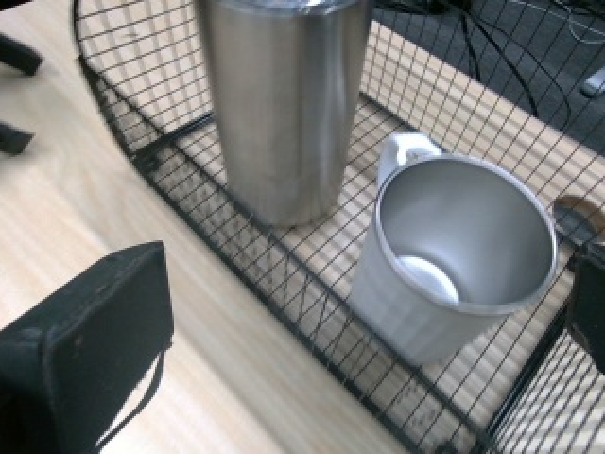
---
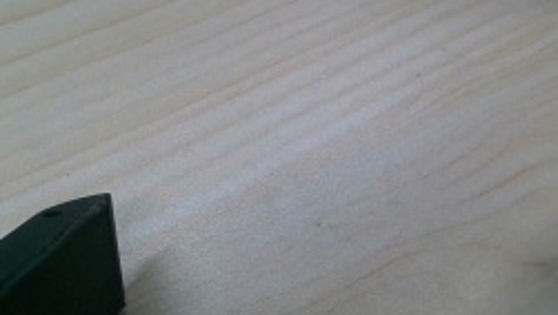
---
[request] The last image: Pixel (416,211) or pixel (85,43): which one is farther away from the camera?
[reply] pixel (85,43)
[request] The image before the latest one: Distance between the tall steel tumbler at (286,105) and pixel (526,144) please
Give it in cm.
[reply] 27.6 centimetres
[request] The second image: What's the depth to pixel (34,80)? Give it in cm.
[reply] 12.9 centimetres
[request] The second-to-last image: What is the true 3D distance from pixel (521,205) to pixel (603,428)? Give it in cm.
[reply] 16.5 centimetres
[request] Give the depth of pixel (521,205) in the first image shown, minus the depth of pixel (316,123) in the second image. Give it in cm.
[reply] 8.5 centimetres
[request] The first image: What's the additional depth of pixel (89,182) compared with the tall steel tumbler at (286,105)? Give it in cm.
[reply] 12.6 centimetres
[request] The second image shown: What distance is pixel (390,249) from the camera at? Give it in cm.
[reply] 9.9 centimetres
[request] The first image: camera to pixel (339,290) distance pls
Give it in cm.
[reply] 28.6 centimetres
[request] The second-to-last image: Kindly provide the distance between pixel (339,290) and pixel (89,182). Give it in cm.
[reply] 20.9 centimetres
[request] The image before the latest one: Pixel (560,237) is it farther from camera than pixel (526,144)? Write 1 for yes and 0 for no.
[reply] 0
